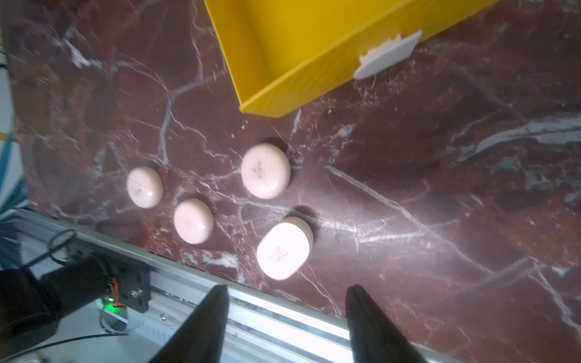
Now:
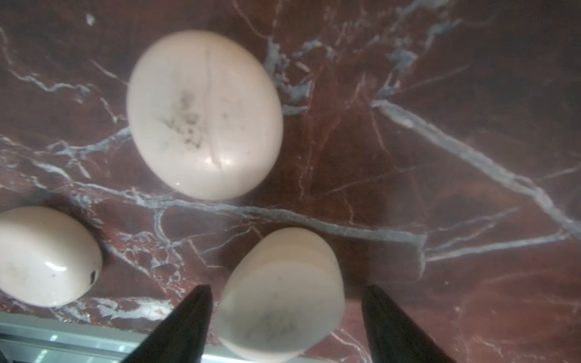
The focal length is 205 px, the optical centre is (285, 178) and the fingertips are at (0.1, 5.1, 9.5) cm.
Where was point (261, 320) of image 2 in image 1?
[275, 249]
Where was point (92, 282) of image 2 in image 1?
[208, 236]
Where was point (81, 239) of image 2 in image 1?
[209, 215]
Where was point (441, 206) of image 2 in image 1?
[359, 212]
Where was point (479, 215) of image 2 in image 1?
[378, 218]
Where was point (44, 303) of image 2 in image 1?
[190, 241]
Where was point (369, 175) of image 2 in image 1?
[326, 195]
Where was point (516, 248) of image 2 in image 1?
[402, 238]
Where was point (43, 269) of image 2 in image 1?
[196, 224]
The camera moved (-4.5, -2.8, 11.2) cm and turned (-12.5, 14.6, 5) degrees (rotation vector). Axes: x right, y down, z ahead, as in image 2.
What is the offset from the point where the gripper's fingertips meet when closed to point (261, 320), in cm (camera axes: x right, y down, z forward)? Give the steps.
In image 1: (275, 249)
Lens distortion: small
Corrected for the turn = (275, 249) rotated by (12.5, -14.6, -5) degrees = (227, 206)
Parallax in y = 206 − 320 = -114 px
Pixels from centre = 206 − 178 = 28 px
Depth = (focal length × move down − pixels from centre × move ahead) / parallax = (205 × (-2.8) − 28 × 11.2) / (-114) = (-574 − 313.6) / (-114) = -887.6 / (-114) = 7.8 cm
Right of the camera ≈ -0.9 cm
Down from the camera ≈ 5.1 cm
Offset = (right, down, depth) − fingertips = (-0.9, 5.1, 7.8) − (0.1, 5.1, 9.5) = (-1.0, 0.0, -1.7) cm
Would closing now pinch that exact spot? yes
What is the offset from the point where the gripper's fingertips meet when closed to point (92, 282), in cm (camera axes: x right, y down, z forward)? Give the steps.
In image 1: (208, 236)
Lens distortion: small
Corrected for the turn = (208, 236) rotated by (12.5, -14.6, -5) degrees = (150, 204)
Parallax in y = 204 − 282 = -78 px
Pixels from centre = 204 − 178 = 26 px
Depth = (focal length × move down − pixels from centre × move ahead) / parallax = (205 × (-2.8) − 26 × 11.2) / (-78) = (-574 − 291.2) / (-78) = -865.2 / (-78) = 11.1 cm
Right of the camera ≈ -10.5 cm
Down from the camera ≈ 5.3 cm
Offset = (right, down, depth) − fingertips = (-10.5, 5.3, 11.1) − (0.1, 5.1, 9.5) = (-10.6, 0.2, 1.6) cm
Would closing now pinch that exact spot? no
